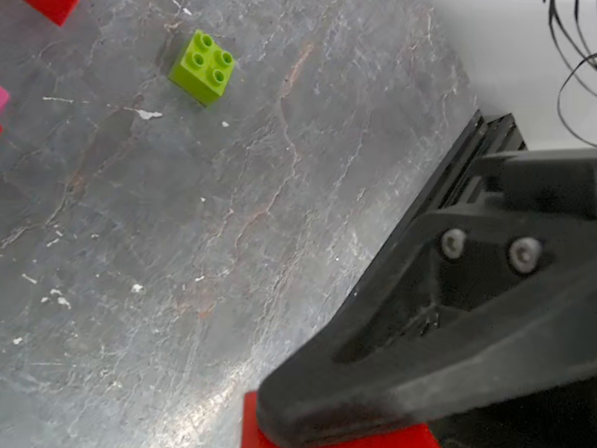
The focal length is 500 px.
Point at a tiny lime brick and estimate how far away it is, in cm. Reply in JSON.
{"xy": [200, 73], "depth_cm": 32.7}
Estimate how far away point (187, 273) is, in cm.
31.4
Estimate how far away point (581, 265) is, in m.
0.097
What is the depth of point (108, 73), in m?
0.304
